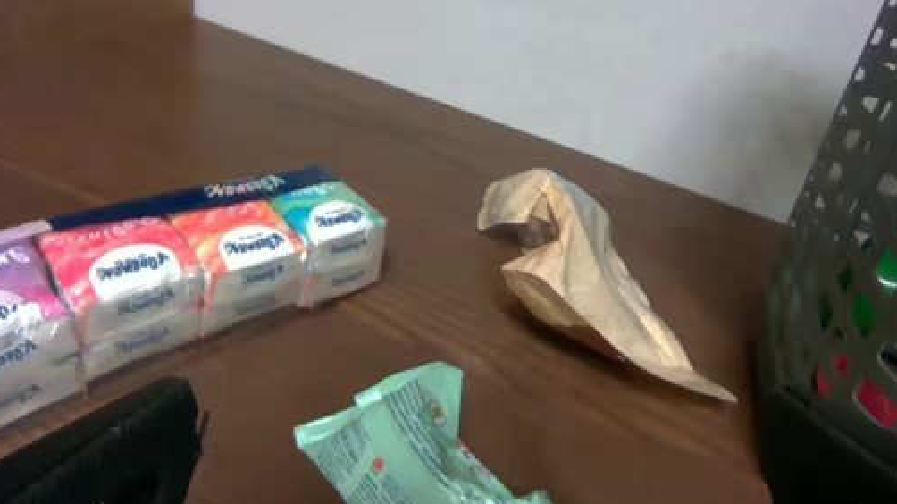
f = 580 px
- the tissue pack at 247,247 separation from fingertips: 23.1 centimeters
- side offset from the gripper to the light green packet: 3.7 centimeters to the left
- TCP advance needed to reach the beige paper bag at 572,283: 21.7 centimeters
- viewer distance to the light green packet: 23.5 centimeters
